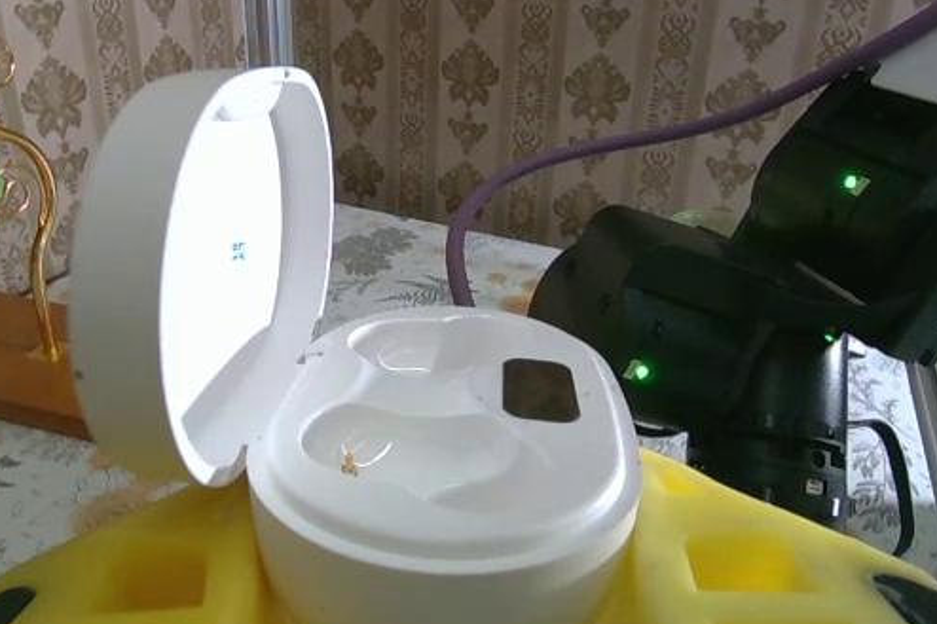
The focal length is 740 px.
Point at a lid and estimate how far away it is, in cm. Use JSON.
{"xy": [205, 226], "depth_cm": 8.5}
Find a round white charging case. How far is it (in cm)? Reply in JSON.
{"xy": [440, 459], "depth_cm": 7.0}
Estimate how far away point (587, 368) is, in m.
0.088
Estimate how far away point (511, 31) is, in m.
0.772
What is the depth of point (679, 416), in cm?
24.9
